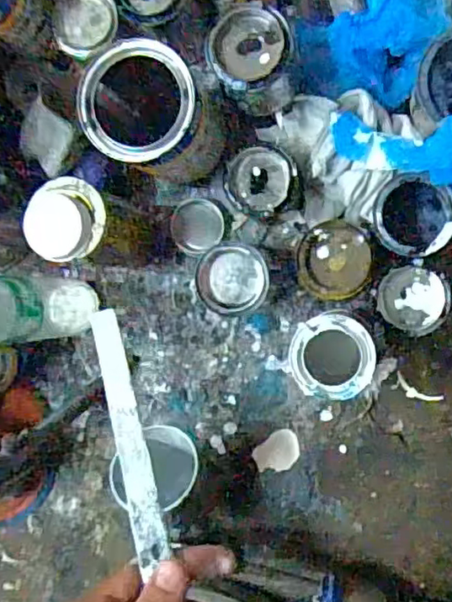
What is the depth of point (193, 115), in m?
0.529
